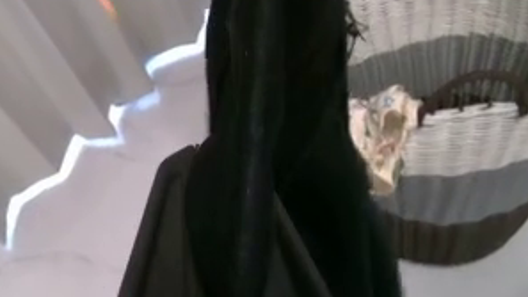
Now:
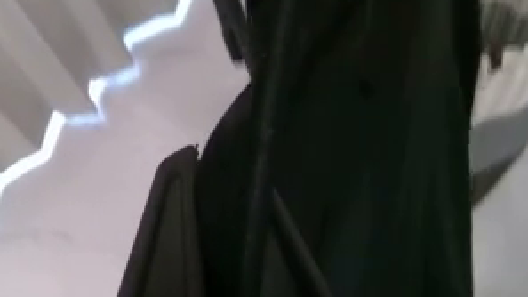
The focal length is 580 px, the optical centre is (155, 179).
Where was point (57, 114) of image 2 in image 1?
[78, 137]
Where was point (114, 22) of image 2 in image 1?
[137, 50]
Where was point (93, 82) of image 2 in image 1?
[114, 108]
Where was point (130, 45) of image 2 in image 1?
[151, 72]
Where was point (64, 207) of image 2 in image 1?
[84, 229]
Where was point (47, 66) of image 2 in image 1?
[72, 90]
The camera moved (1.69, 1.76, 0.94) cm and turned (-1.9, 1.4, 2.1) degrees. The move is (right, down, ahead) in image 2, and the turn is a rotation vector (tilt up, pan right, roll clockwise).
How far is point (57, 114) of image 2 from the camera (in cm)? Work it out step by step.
In image 1: (78, 137)
Lens distortion: small
With the camera's turn undone = (78, 137) rotated by (1.9, -1.4, -2.1) degrees = (61, 121)
Parallax in y = 121 − 114 = 7 px, too small to triangulate
Estimated depth ≈ 159.9 cm
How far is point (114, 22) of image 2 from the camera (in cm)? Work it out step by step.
In image 1: (137, 50)
Lens distortion: small
With the camera's turn undone = (137, 50) rotated by (1.9, -1.4, -2.1) degrees = (117, 31)
Parallax in y = 31 − 22 = 9 px, too small to triangulate
Estimated depth ≈ 158.1 cm
